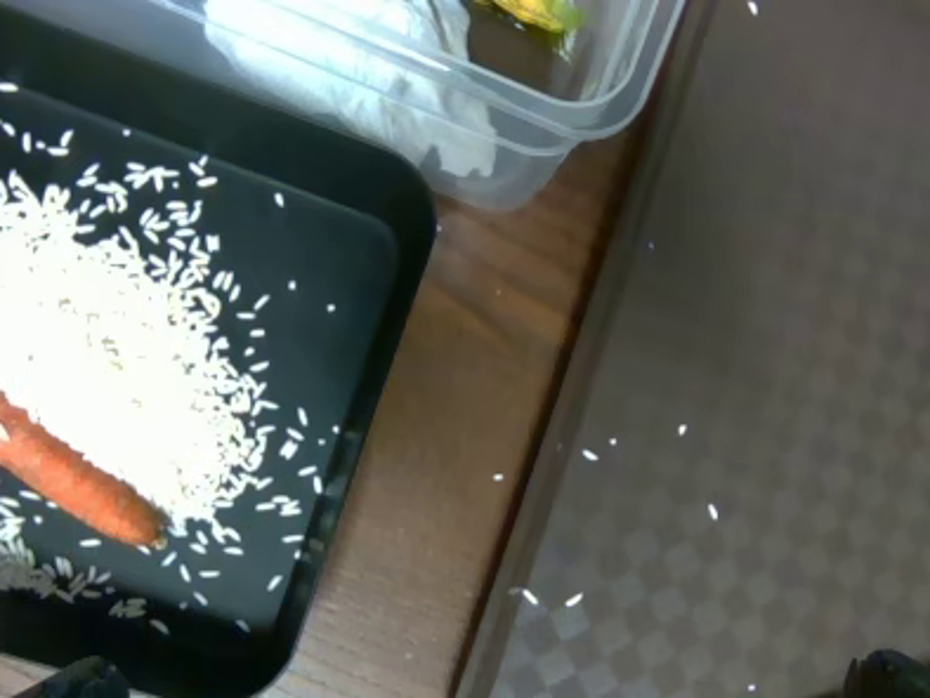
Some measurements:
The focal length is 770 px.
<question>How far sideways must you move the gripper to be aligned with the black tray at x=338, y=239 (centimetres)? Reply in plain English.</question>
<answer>My estimate is 5.3 cm to the left.</answer>
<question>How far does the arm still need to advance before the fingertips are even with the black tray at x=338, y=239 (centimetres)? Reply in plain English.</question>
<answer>Something like 21.7 cm.</answer>
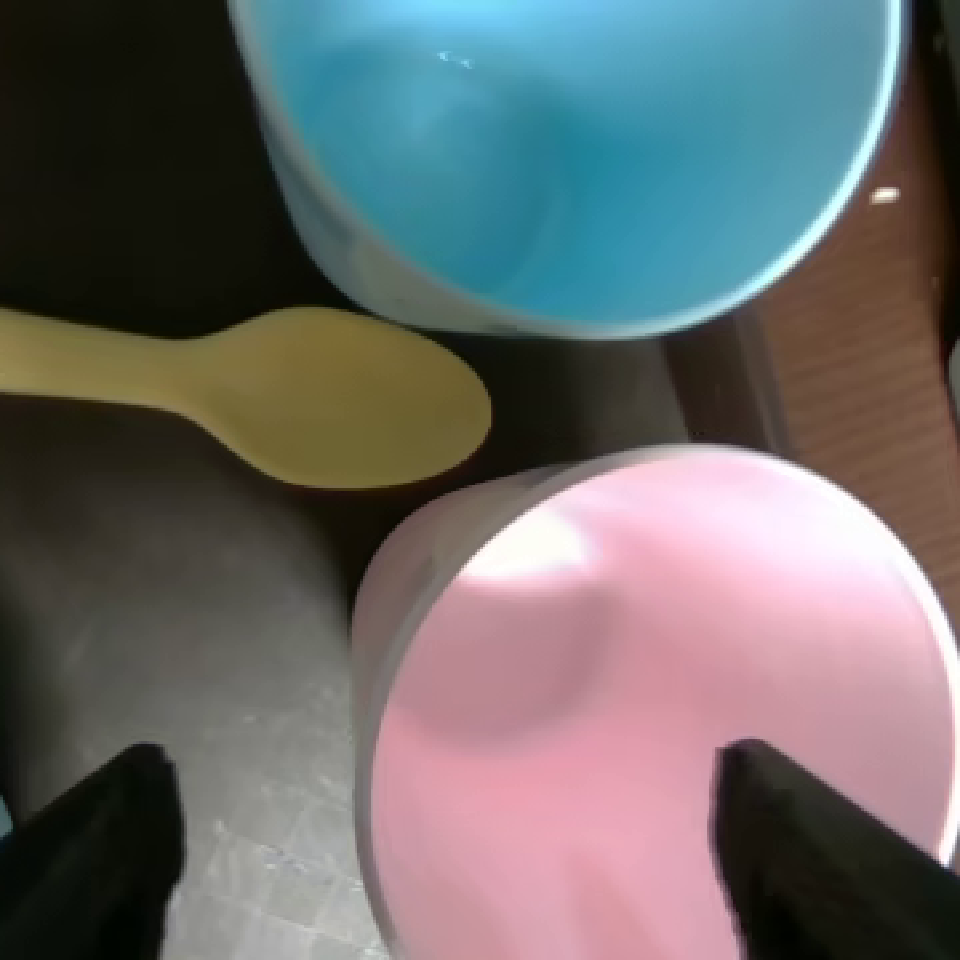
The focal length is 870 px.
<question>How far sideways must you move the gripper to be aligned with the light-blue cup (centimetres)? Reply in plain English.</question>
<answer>My estimate is 2.5 cm to the right.</answer>
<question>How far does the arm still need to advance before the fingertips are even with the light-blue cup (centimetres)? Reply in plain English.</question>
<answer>Something like 9.9 cm.</answer>
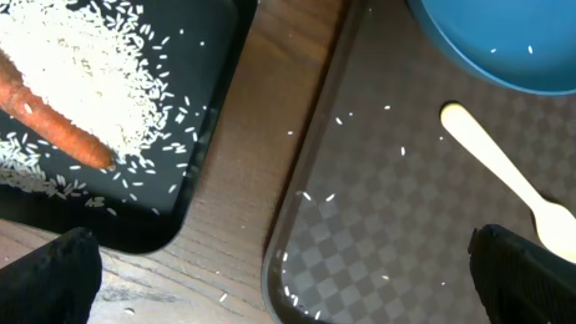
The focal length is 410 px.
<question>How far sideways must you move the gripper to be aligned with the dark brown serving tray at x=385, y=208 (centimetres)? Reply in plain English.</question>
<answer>My estimate is 7.6 cm to the right.</answer>
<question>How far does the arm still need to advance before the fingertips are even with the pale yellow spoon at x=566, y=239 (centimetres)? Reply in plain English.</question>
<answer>Something like 16.3 cm.</answer>
